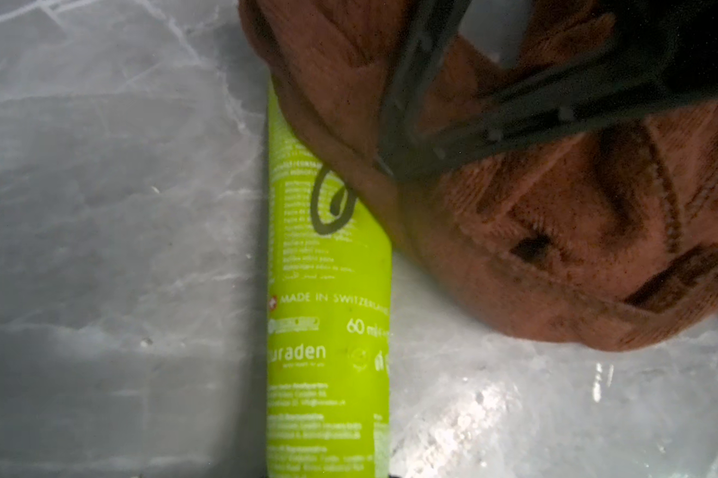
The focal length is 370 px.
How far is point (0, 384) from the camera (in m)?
0.091
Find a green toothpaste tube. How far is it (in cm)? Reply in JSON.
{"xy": [329, 242], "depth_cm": 9.5}
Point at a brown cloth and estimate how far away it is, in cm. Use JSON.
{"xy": [594, 238], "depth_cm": 11.7}
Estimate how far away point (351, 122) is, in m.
0.095
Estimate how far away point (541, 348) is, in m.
0.122
